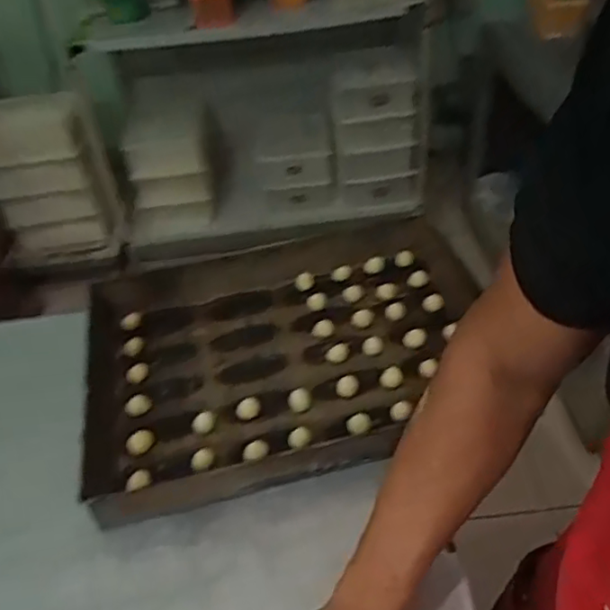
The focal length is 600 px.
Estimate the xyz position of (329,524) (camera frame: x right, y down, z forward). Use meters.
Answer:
(0.025, 0.219, 0.598)

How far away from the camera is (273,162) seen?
219.5cm

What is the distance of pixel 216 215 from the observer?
2.355m

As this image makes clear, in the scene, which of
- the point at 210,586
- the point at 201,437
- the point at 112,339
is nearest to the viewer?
the point at 210,586

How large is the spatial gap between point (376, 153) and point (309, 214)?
345 mm

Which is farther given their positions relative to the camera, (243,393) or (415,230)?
(415,230)

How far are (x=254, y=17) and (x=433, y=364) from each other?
4.660 feet

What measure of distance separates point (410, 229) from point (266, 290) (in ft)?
0.762

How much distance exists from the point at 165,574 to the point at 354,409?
270 mm

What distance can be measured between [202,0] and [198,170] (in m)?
0.574

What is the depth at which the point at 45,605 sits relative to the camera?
0.555 meters

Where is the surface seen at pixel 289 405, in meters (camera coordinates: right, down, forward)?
(-0.019, 0.120, 0.713)

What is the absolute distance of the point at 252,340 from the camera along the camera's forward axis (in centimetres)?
80.5

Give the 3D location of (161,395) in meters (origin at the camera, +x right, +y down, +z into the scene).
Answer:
(-0.180, 0.113, 0.748)

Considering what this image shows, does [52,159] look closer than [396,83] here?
Yes

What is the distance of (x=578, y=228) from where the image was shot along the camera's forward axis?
375 mm

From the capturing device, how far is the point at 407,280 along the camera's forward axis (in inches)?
33.42

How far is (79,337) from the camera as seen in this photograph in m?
0.857

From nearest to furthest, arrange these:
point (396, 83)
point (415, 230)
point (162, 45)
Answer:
point (415, 230) → point (162, 45) → point (396, 83)

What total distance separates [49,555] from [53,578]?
33mm

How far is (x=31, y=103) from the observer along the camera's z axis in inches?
75.03

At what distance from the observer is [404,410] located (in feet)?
2.225
